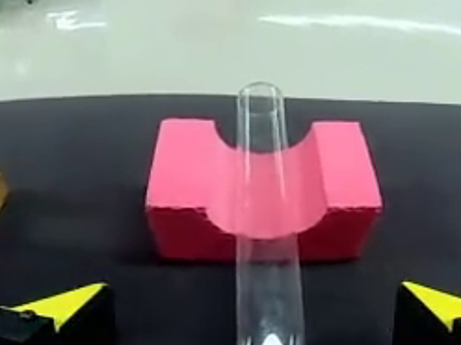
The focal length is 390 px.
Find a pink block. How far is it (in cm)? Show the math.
Position in the image: (197, 212)
Endpoints: (147, 190), (378, 190)
Span in pixels = 378 - 147 = 231 px
Actual span: about 7.8 cm
Depth = focal length * actual span / span in pixels = 390 * 7.8 / 231 = 13.2 cm
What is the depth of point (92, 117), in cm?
21.0
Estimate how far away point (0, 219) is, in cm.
15.3
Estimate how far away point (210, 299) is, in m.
0.138
